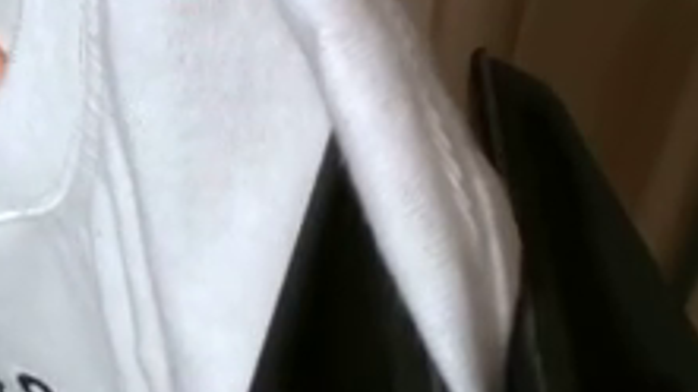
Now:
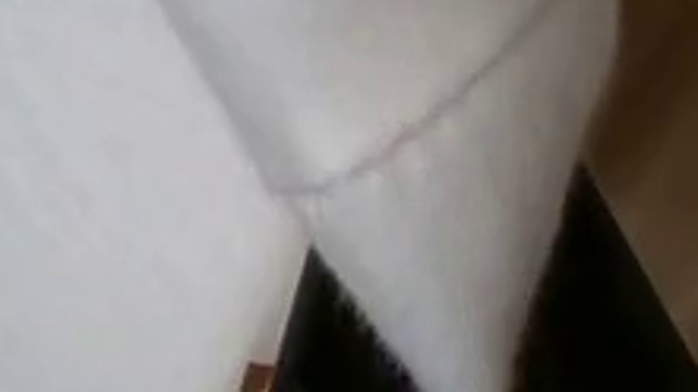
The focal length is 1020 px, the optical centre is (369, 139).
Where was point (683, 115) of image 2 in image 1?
out of view
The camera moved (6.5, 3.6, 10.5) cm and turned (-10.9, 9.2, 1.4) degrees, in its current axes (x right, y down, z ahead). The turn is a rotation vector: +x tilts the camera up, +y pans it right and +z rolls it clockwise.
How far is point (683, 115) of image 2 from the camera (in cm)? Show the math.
In image 1: out of view, so can't triangulate
Depth by eye ≈ 77.4 cm
